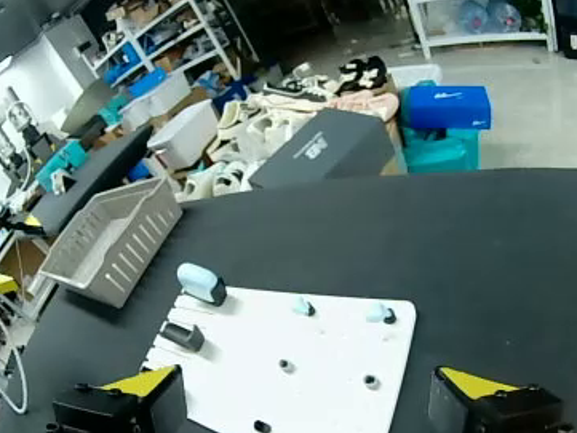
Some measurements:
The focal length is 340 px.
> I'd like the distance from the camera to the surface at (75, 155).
Depth: 184.8 cm.
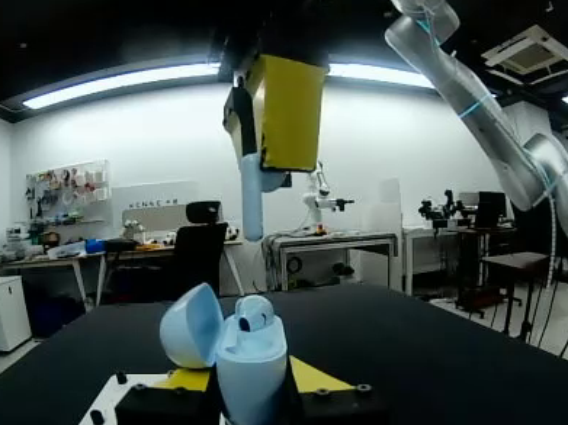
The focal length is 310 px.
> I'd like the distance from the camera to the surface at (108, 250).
Depth: 229.8 cm.
